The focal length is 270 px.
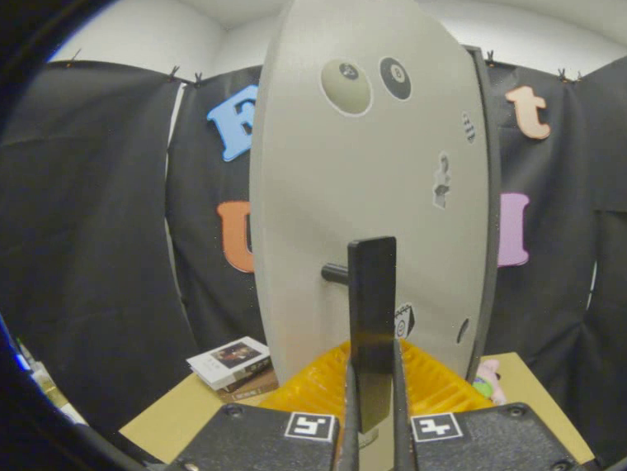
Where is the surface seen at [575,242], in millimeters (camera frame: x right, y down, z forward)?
(1059, 20, 723)

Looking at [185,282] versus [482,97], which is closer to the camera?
[482,97]

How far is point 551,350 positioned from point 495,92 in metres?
1.380

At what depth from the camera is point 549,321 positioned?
0.784 m

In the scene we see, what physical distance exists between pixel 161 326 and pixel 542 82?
6.935ft

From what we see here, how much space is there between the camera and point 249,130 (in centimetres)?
103.7

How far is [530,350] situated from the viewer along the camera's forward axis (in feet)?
2.689

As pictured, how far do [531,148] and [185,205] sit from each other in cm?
146.4

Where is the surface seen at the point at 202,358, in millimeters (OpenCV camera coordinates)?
(-383, 435, 740)

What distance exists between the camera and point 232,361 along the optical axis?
2.378 feet

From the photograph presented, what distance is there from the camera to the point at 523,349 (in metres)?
0.833

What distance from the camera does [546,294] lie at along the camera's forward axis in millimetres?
786

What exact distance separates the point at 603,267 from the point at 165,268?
1.901m

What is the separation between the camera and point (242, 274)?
1.021m

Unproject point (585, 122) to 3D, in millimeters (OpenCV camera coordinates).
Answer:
(1158, -630, 630)

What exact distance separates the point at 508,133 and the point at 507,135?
0.42 inches

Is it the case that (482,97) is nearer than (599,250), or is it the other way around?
(482,97)

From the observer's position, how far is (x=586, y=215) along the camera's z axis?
691mm

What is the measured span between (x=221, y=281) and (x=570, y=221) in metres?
1.469

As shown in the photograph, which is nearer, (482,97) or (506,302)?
(482,97)

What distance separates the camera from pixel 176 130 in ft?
3.666
